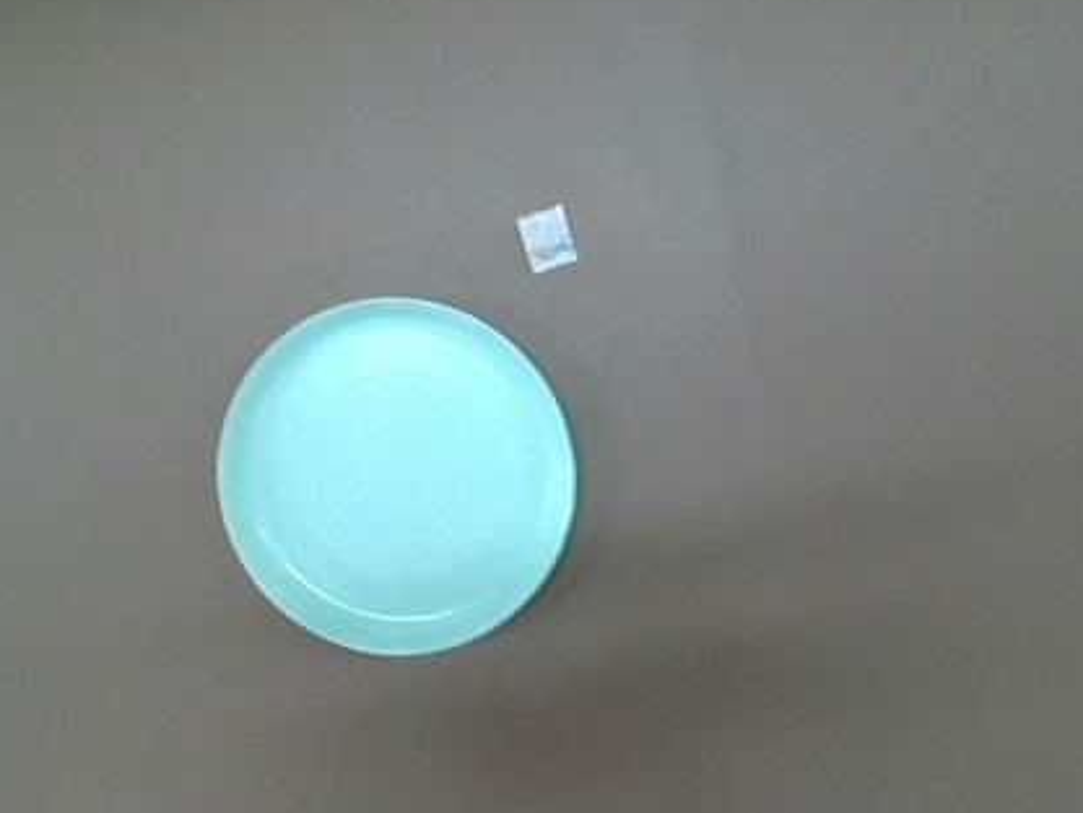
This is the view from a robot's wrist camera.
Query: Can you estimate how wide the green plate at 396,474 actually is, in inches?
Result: Looks like 7.4 inches.
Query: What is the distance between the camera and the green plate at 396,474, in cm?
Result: Somewhere near 53.1 centimetres.
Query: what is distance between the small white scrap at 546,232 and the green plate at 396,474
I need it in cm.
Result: It's about 14.7 centimetres.
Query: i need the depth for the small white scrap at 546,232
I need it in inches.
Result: It's roughly 20.2 inches from the lens.
